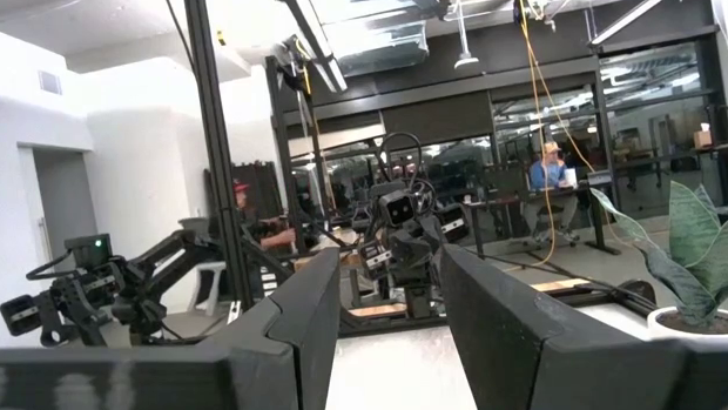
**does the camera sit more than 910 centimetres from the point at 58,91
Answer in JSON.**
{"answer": false}

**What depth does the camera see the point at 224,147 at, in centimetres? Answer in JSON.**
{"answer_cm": 72.6}

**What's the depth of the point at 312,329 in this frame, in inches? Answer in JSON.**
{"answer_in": 2.7}

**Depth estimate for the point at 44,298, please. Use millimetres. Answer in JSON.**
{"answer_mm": 648}

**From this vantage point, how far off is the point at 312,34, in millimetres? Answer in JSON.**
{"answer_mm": 3054}

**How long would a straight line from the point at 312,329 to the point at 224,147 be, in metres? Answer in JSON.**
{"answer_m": 0.716}

